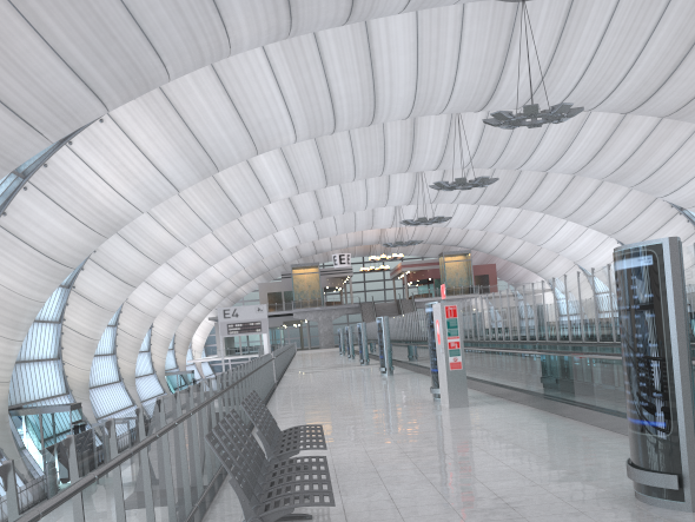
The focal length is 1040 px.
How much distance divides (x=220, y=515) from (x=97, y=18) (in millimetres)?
21590

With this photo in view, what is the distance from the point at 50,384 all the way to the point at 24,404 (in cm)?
701

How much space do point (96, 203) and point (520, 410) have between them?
33.7 meters

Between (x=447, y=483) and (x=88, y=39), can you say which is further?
(x=88, y=39)

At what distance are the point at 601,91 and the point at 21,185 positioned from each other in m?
26.4

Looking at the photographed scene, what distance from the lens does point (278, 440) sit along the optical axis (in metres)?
10.3

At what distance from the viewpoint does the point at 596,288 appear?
59.7 ft

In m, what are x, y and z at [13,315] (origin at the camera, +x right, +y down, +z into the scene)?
(-15.12, 2.47, 47.56)

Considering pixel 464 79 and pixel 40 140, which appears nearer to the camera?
pixel 40 140

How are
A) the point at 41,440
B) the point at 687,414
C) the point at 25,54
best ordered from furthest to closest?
the point at 41,440 → the point at 25,54 → the point at 687,414

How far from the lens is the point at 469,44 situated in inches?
1770

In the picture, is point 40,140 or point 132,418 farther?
point 40,140

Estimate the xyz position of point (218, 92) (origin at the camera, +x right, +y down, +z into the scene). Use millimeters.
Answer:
(-5364, -6985, 44193)

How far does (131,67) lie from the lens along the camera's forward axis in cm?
3046

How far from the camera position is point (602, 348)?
17.1 metres

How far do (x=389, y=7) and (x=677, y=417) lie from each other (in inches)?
1104

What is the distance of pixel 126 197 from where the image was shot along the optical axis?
1866 inches

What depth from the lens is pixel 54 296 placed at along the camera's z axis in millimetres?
60566

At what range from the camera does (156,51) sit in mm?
30201

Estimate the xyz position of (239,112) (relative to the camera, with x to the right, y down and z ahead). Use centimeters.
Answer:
(-465, -638, 4576)

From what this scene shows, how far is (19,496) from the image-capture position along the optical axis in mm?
3768

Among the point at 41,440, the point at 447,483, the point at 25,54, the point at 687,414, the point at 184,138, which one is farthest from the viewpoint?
the point at 41,440

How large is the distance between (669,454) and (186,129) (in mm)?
39892
